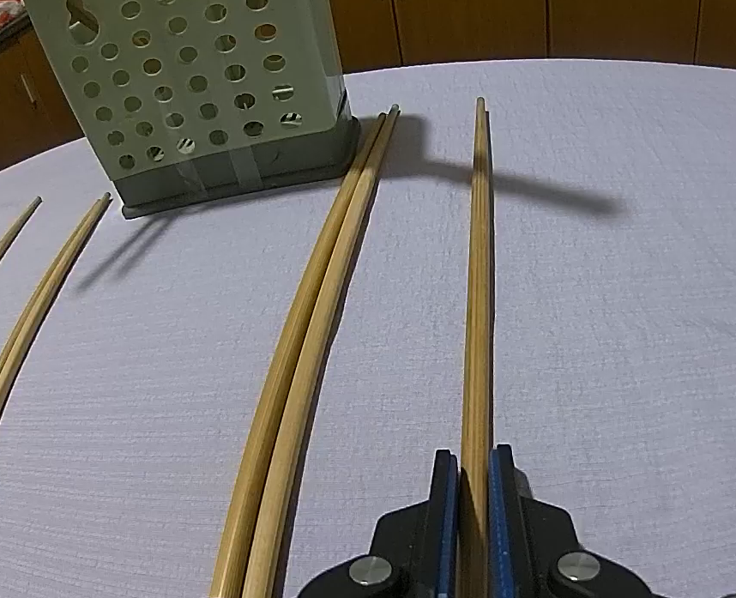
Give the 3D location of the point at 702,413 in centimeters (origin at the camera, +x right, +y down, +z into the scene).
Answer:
(9.4, 3.2, 12.6)

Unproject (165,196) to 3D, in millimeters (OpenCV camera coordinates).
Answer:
(-111, -55, 270)

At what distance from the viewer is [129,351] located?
0.200m

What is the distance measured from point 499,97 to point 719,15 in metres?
1.349

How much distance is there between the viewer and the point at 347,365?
170 millimetres

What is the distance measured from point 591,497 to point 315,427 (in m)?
0.082

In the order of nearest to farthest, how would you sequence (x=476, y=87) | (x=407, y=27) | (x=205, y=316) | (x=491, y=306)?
1. (x=491, y=306)
2. (x=205, y=316)
3. (x=476, y=87)
4. (x=407, y=27)

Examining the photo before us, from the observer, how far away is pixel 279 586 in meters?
0.123

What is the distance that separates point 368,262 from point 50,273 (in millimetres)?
185

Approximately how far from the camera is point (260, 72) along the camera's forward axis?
8.56 inches

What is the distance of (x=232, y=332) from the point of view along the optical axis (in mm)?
193

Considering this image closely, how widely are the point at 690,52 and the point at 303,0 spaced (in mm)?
1461

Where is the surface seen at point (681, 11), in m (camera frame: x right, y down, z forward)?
(0.797, -0.810, 1.094)

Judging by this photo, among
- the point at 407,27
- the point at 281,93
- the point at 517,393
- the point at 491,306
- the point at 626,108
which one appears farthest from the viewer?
the point at 407,27

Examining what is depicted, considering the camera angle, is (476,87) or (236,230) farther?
(476,87)

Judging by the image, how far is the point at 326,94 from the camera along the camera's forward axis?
0.226 meters

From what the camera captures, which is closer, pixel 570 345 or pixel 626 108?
pixel 570 345

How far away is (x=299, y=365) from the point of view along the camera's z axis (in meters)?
0.171

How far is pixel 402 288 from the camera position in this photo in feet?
0.618

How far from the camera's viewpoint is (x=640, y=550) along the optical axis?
106 millimetres

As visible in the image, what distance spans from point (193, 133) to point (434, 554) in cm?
22.5

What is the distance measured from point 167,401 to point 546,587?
0.478ft

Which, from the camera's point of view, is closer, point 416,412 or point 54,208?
point 416,412
